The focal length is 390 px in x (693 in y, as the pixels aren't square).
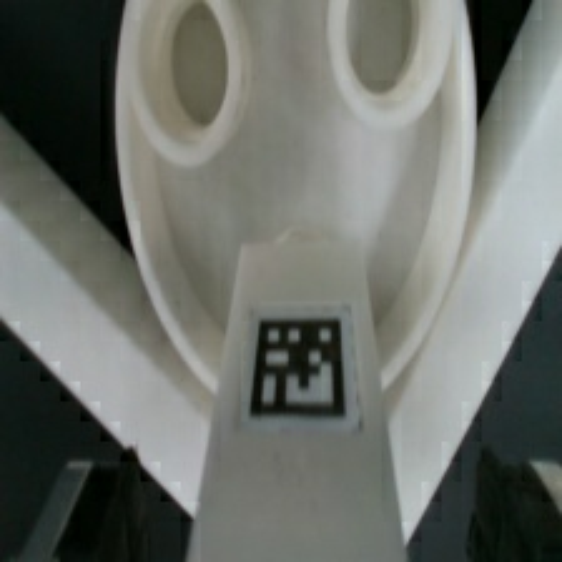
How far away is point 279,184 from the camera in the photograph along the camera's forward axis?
0.456 feet

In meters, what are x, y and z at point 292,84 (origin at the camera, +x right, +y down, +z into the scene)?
(0.002, -0.036, 0.133)

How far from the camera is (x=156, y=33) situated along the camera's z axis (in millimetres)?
122

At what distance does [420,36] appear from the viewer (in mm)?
117

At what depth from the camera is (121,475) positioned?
0.253ft

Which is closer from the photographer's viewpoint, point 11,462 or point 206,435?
point 206,435

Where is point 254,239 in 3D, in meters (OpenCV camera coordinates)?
(-0.011, -0.007, 0.142)

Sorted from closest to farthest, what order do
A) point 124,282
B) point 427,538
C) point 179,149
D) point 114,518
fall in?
point 114,518, point 179,149, point 124,282, point 427,538

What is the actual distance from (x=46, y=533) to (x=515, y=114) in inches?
5.21

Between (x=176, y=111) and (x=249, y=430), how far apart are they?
3.05 inches

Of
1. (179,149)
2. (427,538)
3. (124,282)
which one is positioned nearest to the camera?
(179,149)

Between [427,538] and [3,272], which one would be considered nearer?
[3,272]

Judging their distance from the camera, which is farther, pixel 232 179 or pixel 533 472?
pixel 232 179

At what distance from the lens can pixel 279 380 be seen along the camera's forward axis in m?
0.085

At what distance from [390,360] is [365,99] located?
0.047m

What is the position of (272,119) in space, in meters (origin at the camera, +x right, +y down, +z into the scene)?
(-0.004, -0.030, 0.136)

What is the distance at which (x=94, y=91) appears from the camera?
0.142 m

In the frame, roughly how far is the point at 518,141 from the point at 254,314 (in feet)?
0.266

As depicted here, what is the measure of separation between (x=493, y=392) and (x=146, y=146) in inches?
5.36

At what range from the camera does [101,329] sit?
127 mm

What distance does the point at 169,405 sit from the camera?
0.130 m

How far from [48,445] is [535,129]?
0.189 metres

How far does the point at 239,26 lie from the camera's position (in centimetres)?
12.5
